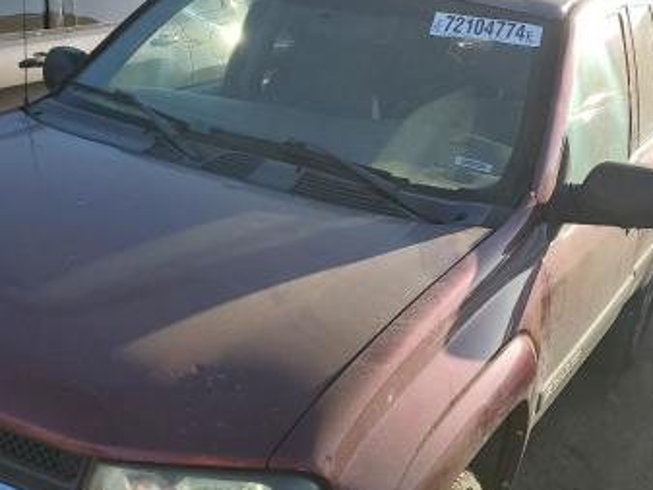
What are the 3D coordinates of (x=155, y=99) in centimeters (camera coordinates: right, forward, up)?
(-56, 307, 47)

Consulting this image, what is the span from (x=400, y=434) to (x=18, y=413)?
726mm

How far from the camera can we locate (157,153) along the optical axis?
2770mm

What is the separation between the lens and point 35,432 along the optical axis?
165cm

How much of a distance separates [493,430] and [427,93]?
1.10 meters

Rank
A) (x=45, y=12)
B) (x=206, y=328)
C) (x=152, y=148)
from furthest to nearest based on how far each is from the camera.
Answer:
(x=45, y=12) → (x=152, y=148) → (x=206, y=328)

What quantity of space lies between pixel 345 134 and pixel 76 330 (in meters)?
1.24

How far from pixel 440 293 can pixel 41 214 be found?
3.23 ft

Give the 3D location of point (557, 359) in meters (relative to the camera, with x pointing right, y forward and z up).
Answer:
(0.71, 3.02, -0.36)

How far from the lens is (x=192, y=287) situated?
6.72 feet

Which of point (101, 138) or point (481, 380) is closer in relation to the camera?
point (481, 380)

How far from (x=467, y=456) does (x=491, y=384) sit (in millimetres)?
195

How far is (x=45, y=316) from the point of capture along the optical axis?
1863 millimetres

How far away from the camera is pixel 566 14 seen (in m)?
3.04

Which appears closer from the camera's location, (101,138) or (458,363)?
(458,363)

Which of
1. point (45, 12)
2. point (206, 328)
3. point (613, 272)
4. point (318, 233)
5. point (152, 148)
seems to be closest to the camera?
point (206, 328)

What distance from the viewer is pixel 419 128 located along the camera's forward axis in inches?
112

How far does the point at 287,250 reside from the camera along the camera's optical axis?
2271mm

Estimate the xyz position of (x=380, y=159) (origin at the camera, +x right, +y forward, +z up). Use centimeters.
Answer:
(15, 276, 24)

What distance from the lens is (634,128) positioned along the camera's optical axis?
3767 millimetres

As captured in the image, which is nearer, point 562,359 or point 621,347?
point 562,359

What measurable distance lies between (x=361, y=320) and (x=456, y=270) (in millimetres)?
370

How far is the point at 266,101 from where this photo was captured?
3.00 m
